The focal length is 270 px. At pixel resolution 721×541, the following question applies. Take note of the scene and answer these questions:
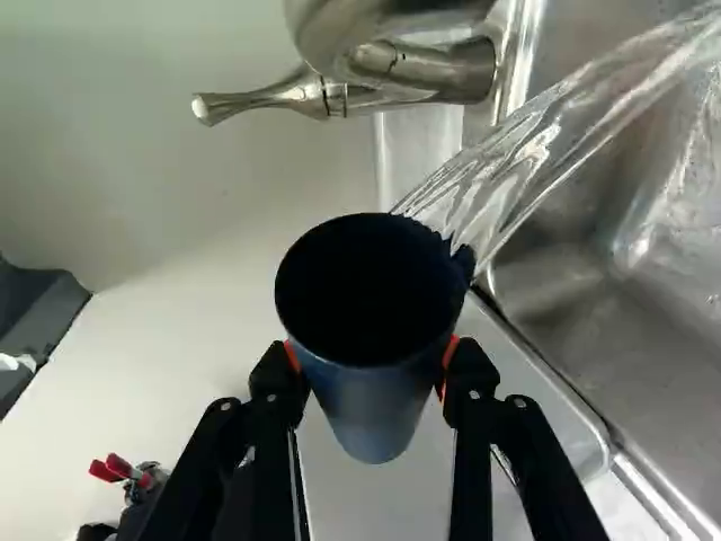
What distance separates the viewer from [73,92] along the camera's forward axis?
0.839ft

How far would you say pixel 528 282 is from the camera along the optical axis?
14.47 inches

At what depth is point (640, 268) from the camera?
35.4 cm

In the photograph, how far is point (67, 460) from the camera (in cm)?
50.8

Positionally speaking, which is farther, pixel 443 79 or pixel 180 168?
pixel 180 168

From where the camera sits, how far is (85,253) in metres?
0.337

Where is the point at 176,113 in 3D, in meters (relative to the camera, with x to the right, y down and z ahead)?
(-0.214, -0.187, 0.293)

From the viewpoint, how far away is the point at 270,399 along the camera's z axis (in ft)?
0.394

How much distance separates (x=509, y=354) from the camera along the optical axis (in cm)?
32.3

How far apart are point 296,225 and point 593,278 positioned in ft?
1.407

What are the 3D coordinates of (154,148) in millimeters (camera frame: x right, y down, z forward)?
(-246, -153, 304)

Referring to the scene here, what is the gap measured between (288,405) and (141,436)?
2.171 feet

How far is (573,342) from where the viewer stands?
12.46 inches

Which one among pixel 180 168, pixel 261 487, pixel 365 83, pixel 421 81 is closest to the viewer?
pixel 261 487

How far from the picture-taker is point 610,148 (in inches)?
11.98

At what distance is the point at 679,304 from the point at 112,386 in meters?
0.850

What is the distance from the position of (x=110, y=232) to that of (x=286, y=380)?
36.8cm

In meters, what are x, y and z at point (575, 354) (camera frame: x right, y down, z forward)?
(0.232, 0.082, 0.305)

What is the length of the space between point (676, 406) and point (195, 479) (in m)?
0.389

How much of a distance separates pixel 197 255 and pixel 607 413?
518 mm

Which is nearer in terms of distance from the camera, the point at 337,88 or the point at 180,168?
the point at 337,88

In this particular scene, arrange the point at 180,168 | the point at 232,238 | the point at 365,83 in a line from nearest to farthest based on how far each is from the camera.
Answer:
the point at 365,83 → the point at 180,168 → the point at 232,238
